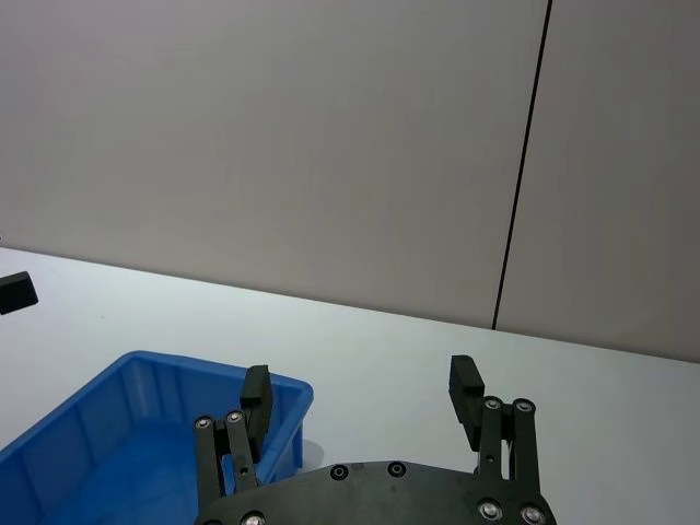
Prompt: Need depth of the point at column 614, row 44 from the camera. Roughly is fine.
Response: roughly 41 cm

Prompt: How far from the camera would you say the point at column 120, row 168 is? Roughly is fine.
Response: roughly 63 cm

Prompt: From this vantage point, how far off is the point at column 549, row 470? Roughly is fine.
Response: roughly 36 cm

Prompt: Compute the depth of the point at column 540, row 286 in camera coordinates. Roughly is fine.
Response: roughly 52 cm

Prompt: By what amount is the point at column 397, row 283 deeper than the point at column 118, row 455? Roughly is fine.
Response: roughly 22 cm

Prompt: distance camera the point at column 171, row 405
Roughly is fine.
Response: roughly 39 cm

